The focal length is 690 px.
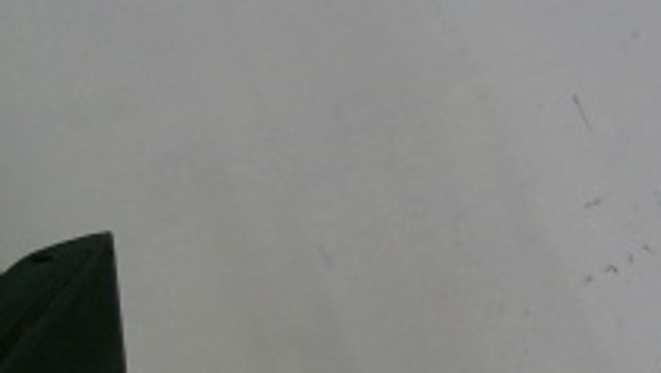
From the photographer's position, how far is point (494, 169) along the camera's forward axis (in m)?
0.279

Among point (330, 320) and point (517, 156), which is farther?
point (517, 156)

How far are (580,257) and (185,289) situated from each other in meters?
0.156

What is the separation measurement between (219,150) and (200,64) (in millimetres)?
36

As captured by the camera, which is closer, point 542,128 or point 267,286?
point 267,286

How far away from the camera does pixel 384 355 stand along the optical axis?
0.257 meters

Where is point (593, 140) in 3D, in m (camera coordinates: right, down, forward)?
(0.109, -0.019, 0.287)

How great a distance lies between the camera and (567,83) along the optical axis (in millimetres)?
292

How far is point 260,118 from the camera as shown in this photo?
276 millimetres

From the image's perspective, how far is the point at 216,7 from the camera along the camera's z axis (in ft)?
0.938

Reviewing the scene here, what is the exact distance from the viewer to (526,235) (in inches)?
10.77

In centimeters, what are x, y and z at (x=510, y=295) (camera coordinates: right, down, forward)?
(7.1, 4.3, 26.7)

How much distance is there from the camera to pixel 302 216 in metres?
0.267

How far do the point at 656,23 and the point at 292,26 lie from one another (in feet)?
0.521

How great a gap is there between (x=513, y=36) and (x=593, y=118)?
0.048 metres

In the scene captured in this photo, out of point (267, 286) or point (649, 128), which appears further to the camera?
point (649, 128)

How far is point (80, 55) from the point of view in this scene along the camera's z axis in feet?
0.904

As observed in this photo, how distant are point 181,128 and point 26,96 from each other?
0.061 meters

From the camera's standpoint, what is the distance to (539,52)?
0.294 m

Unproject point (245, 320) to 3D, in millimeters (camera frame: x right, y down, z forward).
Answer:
(-32, 51, 255)
